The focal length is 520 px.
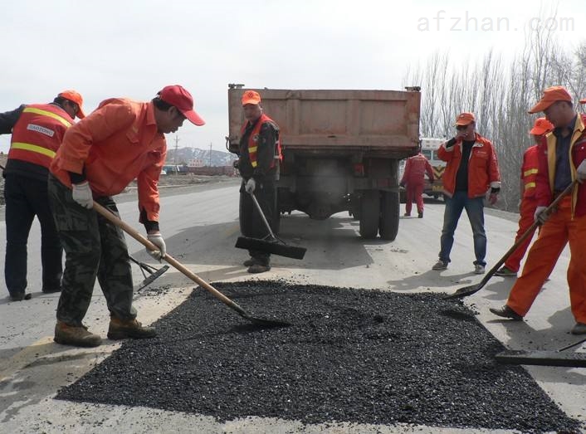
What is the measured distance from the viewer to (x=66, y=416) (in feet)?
8.46

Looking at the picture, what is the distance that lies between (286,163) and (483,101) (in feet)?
101

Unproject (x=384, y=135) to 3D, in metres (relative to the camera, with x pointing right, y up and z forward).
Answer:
(1.40, 1.24, 7.94)

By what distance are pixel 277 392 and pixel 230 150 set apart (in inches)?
233

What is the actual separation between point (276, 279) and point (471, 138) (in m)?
2.94

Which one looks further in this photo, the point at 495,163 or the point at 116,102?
the point at 495,163

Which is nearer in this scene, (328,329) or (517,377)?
(517,377)

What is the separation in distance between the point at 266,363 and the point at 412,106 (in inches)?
227

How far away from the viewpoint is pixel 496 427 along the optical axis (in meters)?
2.55

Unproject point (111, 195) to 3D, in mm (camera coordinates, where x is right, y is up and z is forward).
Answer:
(-1280, 152, 3684)

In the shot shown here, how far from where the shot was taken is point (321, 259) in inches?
283

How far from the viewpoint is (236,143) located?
8031 millimetres

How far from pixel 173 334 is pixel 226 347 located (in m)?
0.49

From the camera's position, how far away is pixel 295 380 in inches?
117

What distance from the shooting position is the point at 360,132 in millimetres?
7941

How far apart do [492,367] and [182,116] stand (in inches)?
102

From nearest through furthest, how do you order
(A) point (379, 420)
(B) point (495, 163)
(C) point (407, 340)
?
(A) point (379, 420)
(C) point (407, 340)
(B) point (495, 163)

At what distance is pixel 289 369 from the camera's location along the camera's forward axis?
10.2ft

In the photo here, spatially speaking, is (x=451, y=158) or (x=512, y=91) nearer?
(x=451, y=158)

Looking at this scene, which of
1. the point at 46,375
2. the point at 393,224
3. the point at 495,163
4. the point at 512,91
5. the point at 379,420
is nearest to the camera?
the point at 379,420

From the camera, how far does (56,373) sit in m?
3.10

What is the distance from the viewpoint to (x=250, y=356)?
331 centimetres

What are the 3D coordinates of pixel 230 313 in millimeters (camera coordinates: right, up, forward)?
(-509, -781, 4234)
